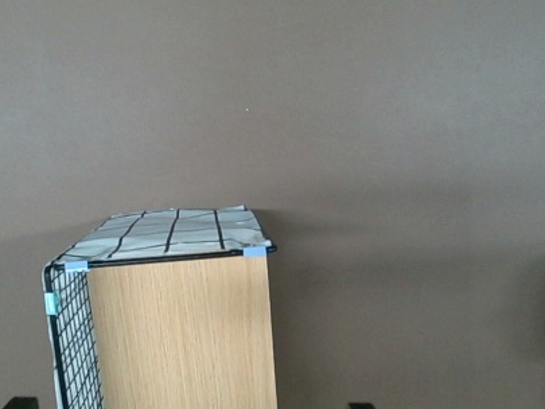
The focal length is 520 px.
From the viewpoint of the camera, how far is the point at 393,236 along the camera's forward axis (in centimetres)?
59.2

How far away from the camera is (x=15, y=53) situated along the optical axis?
0.525 m

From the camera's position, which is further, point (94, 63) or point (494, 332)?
point (494, 332)

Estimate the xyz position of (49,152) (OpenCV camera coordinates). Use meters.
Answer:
(-0.236, -0.055, 0.536)

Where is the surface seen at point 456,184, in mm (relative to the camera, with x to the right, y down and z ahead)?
(201, -20, 595)

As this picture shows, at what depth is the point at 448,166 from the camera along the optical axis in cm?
59.1

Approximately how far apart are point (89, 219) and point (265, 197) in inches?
7.63

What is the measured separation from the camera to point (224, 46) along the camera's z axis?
0.550 m

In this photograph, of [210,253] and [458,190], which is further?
[458,190]

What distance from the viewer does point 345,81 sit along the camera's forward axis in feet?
1.866

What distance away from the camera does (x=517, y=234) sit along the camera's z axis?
1.998ft

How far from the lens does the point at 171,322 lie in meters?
0.384

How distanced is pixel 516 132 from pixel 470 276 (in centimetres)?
16.5

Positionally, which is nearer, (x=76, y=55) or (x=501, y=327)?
(x=76, y=55)

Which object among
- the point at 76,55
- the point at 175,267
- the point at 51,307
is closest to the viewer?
the point at 51,307

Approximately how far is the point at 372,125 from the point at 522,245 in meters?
0.221

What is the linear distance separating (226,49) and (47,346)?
1.253 feet

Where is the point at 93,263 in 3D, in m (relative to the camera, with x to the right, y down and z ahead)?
(-0.128, 0.042, 0.362)

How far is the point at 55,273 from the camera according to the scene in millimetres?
340

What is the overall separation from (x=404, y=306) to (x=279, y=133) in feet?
0.790

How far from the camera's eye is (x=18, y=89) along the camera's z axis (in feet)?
1.731

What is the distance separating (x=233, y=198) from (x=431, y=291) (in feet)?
0.813

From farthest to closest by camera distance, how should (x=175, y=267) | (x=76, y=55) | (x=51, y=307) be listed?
(x=76, y=55) → (x=175, y=267) → (x=51, y=307)
